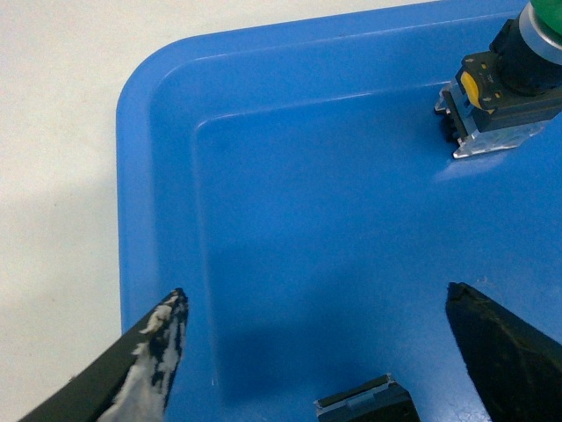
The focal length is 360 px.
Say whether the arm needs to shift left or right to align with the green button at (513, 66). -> Right
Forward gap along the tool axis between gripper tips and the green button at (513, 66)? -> Around 5.9 centimetres
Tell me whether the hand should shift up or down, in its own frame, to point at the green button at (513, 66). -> Up
